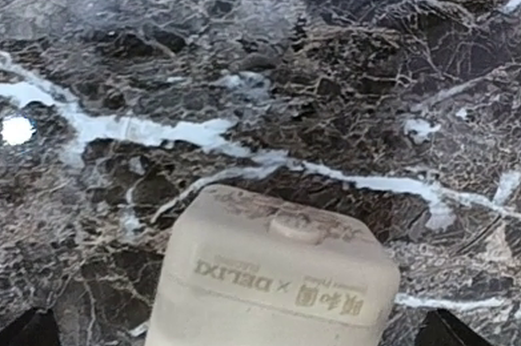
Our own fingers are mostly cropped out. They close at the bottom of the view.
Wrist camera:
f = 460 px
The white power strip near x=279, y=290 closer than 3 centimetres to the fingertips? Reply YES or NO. YES
